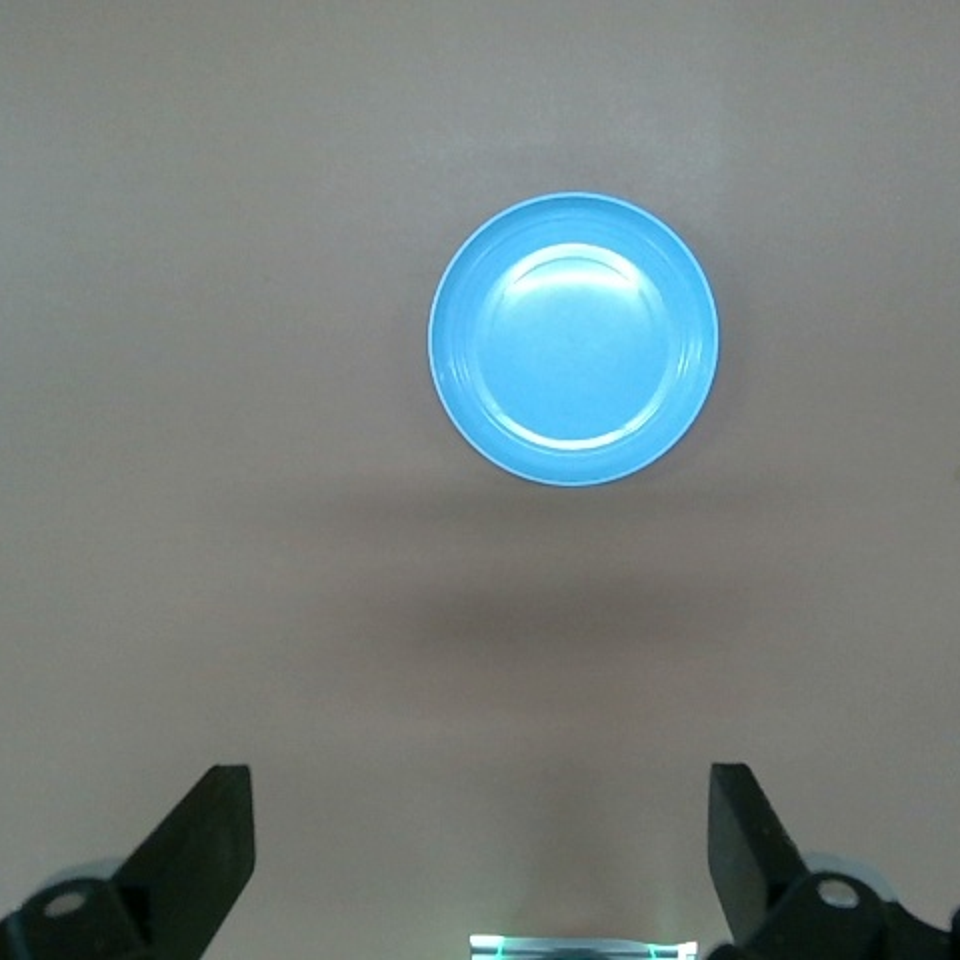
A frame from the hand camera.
Q: The blue plate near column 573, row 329: offset from the fingertips, in the hand frame, in mm?
A: Should be 38 mm to the right, 140 mm up and 393 mm forward.
